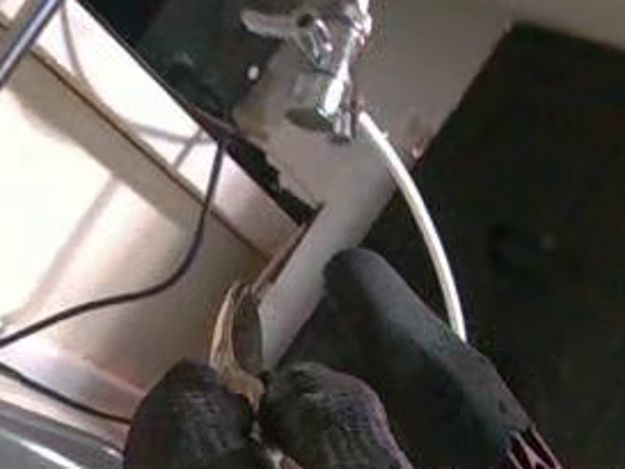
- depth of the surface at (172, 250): 78 cm
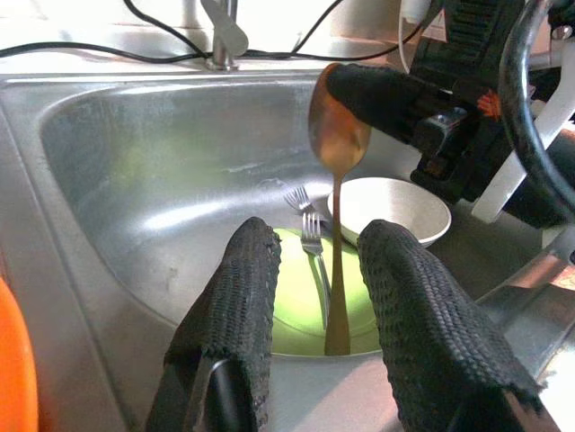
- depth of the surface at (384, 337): 8 cm
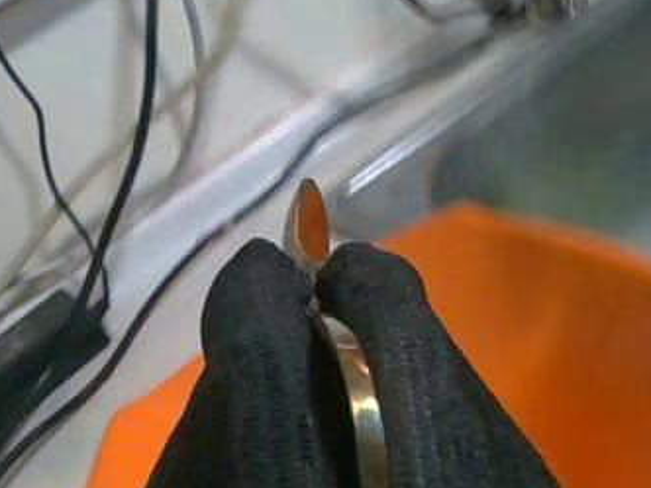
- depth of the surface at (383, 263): 9 cm
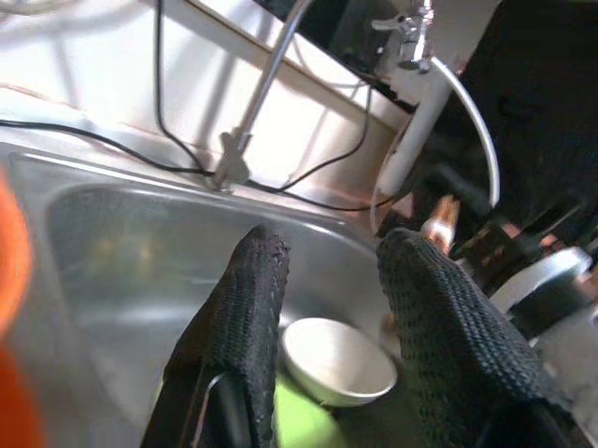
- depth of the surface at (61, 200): 32 cm
